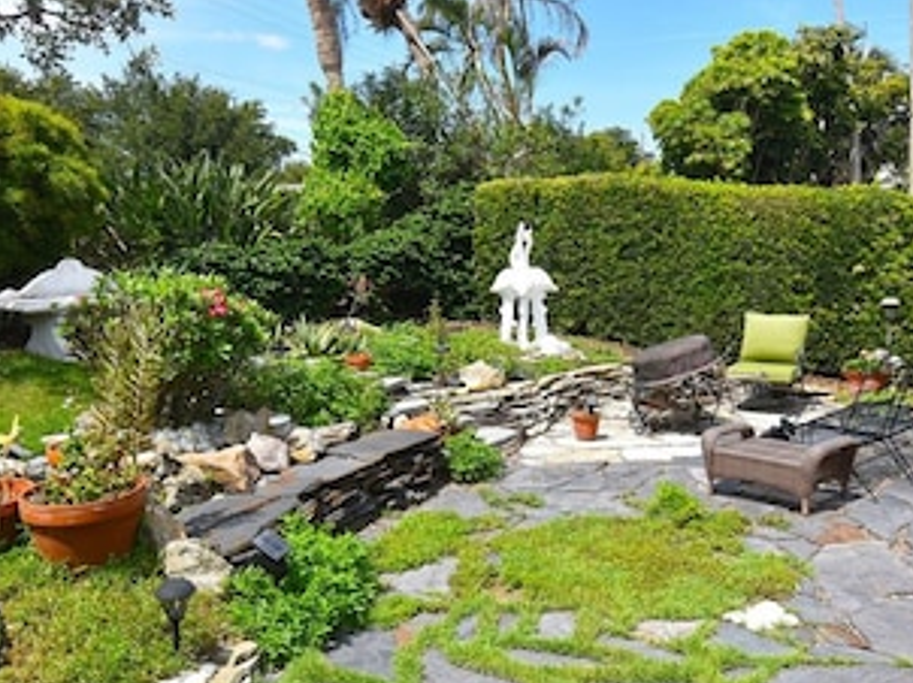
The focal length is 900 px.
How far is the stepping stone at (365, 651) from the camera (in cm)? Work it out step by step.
Opposite edges: (326, 654), (395, 654)
Physical span ≈ 34.0 cm
Span in the image = 395 - 326 = 69 px
Distance = focal length × physical span / span in the image = 900 × 34.0 / 69 = 443.5 cm
